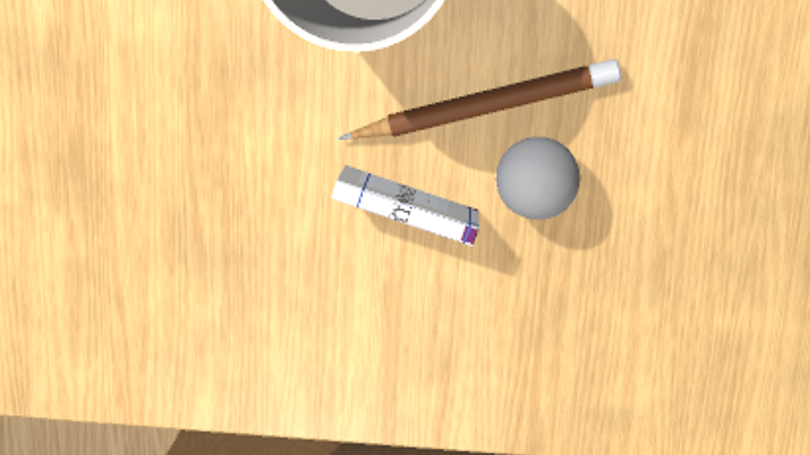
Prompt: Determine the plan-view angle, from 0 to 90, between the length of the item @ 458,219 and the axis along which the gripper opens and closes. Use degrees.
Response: 20°

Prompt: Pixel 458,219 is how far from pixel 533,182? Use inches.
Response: 1.6 inches

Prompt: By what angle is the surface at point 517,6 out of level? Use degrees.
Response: 0°

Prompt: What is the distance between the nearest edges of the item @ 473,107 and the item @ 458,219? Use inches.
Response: 0.5 inches

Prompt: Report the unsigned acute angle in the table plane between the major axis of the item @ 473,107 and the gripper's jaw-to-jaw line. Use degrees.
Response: 13°

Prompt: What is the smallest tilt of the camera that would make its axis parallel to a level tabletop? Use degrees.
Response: 73°

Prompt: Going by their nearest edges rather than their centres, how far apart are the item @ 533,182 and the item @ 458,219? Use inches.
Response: 0.6 inches

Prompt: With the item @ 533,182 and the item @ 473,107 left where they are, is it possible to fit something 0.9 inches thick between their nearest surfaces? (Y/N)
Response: N

